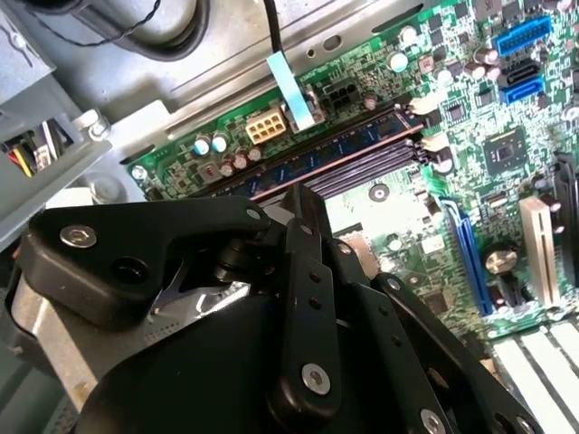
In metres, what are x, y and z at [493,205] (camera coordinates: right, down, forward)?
(0.123, -0.006, 0.214)

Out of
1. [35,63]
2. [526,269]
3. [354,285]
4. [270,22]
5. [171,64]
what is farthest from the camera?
[526,269]

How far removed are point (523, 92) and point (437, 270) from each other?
12.1 centimetres

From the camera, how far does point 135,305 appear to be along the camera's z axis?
0.214 feet

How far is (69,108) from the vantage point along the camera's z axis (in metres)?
0.182

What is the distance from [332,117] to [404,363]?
0.458 feet

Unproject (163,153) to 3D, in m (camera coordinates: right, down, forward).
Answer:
(-0.070, -0.035, 0.198)

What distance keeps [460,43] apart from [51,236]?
0.607 ft

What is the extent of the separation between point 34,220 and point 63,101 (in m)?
0.144

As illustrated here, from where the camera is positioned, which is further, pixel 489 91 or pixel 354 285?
pixel 489 91

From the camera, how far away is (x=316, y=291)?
0.086 meters

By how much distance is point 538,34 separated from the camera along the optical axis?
164 millimetres

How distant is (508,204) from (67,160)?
246 millimetres

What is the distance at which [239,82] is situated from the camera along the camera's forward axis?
18.8 cm

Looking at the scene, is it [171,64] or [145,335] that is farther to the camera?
[171,64]

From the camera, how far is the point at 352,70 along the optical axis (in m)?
0.176

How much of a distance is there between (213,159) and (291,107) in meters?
0.057

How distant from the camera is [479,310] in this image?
252mm

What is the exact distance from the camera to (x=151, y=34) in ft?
0.590

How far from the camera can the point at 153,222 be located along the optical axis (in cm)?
8.4

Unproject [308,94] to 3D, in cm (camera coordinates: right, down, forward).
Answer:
(0.9, -5.9, 17.4)

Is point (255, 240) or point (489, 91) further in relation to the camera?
point (489, 91)

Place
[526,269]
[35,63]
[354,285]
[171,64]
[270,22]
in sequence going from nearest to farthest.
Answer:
[354,285]
[35,63]
[270,22]
[171,64]
[526,269]
